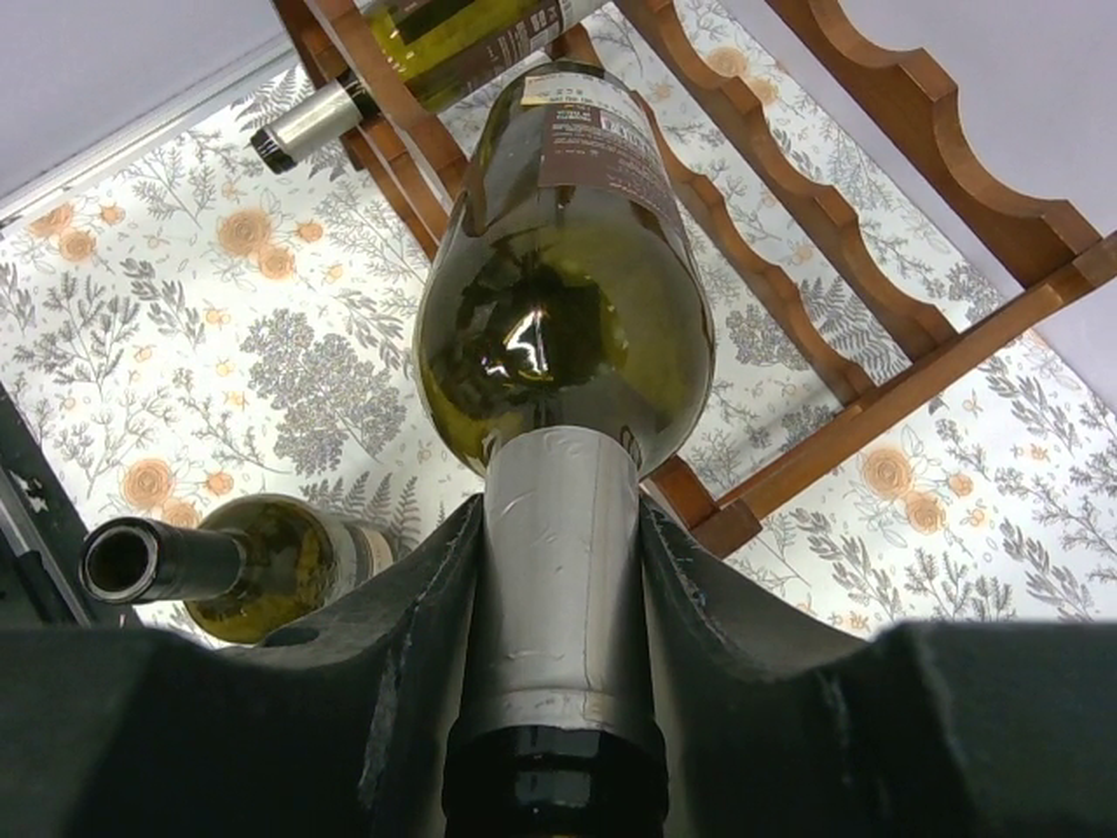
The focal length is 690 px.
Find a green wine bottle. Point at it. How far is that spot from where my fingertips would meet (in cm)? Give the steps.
Where the fingertips would meet: pixel (557, 515), depth ~ 14.9 cm
Green wine bottle: pixel (564, 313), depth ~ 13.9 cm
Ahead = object depth - fingertip depth = 13.9 - 14.9 = -1.0 cm
Right of the fingertips ~ 0.2 cm
Down from the fingertips ~ -4.2 cm
Straight-line distance = sqrt(ahead**2 + right**2 + down**2) = sqrt((-1.0)**2 + 0.2**2 + (-4.2)**2) = 4.3 cm
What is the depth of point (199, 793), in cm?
4.0
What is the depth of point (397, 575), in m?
0.098
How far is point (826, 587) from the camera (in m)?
0.513
